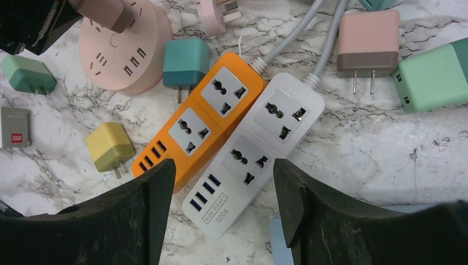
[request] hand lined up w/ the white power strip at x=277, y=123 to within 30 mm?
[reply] no
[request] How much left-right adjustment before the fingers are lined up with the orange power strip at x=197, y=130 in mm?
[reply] 28 mm to the left
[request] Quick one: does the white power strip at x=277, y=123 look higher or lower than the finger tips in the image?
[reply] higher
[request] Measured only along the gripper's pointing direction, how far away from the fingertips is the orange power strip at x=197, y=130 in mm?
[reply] 63 mm
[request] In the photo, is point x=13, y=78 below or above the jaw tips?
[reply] above
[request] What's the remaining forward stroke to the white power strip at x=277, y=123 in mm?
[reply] 50 mm
